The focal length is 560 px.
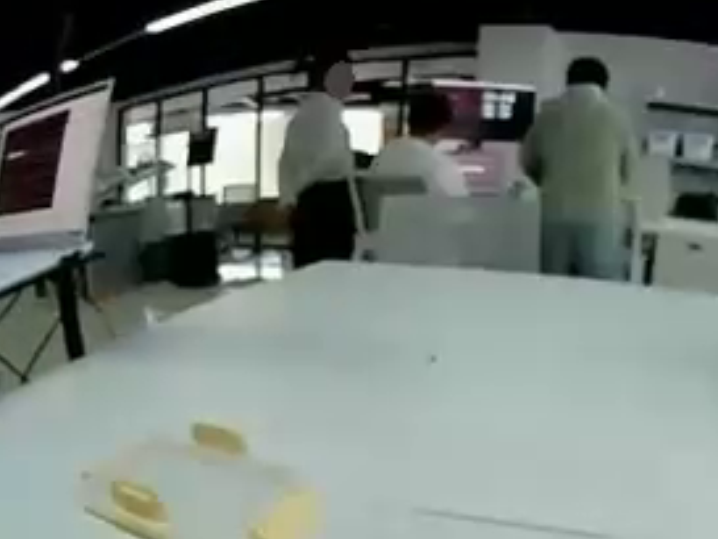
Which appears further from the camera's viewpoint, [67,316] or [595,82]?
[595,82]

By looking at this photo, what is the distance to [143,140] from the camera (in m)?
6.06

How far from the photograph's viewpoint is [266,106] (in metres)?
5.75

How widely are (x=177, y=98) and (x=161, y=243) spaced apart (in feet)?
6.48

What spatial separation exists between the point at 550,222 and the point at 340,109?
4.014 ft

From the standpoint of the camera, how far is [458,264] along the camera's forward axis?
1599mm

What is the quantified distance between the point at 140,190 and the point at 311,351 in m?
5.46

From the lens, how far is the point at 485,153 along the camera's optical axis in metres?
3.55

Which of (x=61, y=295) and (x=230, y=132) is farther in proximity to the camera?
(x=230, y=132)

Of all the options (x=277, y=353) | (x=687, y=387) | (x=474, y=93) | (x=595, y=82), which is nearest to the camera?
(x=687, y=387)

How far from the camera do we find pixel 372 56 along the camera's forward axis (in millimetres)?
5898

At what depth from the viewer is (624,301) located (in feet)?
3.08

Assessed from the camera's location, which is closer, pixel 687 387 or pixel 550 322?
pixel 687 387

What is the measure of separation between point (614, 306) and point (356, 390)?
1.804ft

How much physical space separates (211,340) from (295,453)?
0.38 m

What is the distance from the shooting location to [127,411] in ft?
1.80

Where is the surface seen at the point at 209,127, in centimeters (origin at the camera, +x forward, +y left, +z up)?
(566.0, 163.4, 152.3)

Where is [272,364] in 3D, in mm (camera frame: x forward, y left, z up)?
(665, 107, -110)

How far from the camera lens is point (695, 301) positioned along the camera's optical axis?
0.93m

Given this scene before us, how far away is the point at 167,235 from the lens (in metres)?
5.08

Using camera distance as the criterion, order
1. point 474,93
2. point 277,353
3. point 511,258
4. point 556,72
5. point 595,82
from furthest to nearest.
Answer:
1. point 556,72
2. point 474,93
3. point 595,82
4. point 511,258
5. point 277,353

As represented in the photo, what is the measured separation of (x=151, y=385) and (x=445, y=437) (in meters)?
0.36

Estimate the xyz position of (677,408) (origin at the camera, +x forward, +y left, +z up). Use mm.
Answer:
(473, -312, -132)
